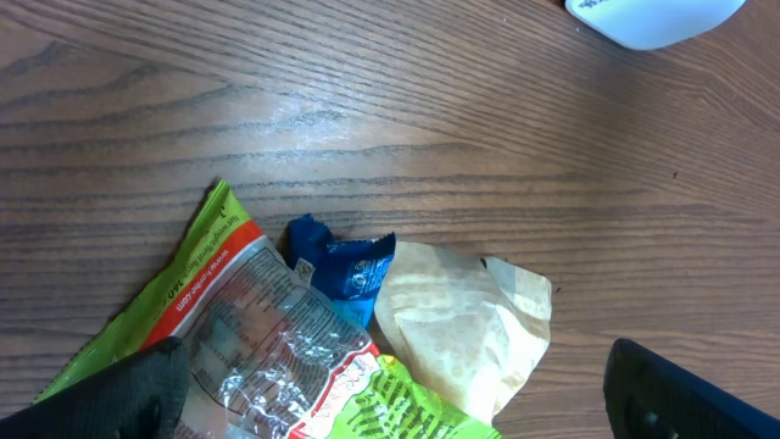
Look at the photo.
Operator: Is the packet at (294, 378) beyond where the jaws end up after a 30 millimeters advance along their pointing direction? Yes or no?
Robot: Yes.
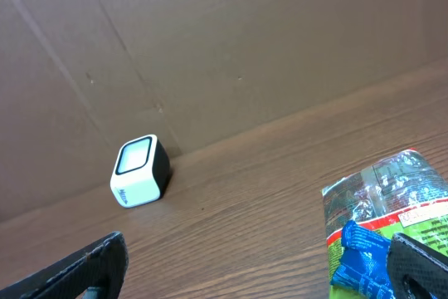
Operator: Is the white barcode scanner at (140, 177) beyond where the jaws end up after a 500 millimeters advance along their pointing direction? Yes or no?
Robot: No.
